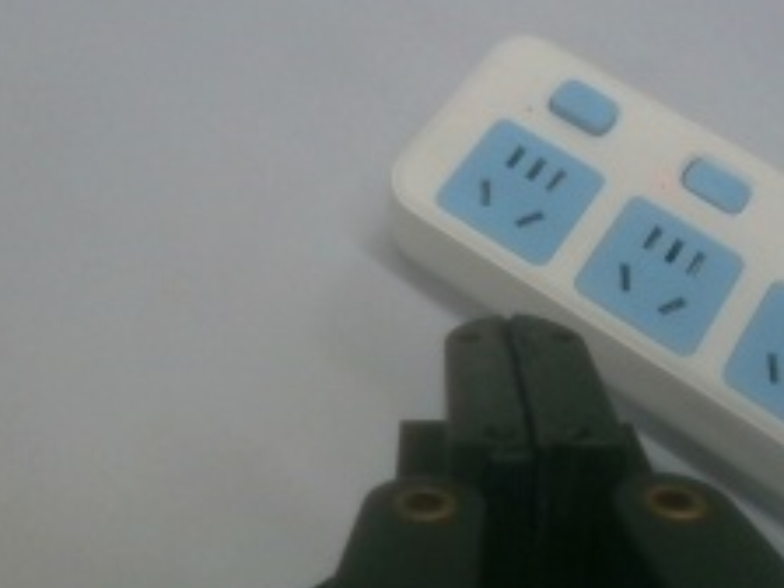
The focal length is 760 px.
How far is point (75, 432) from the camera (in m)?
0.200
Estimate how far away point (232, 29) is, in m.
0.253
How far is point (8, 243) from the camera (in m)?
0.220
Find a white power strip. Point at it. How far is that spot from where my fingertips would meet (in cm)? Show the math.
Where the fingertips would meet: at (500, 373), depth ≈ 11.2 cm
White power strip: at (778, 327), depth ≈ 19.0 cm
Ahead = object depth − fingertip depth = 19.0 − 11.2 = 7.8 cm
Right of the fingertips ≈ 7.6 cm
Down from the fingertips ≈ -0.7 cm
Straight-line distance = √(ahead² + right² + down²) = √(7.8² + 7.6² + (-0.7)²) = 10.9 cm
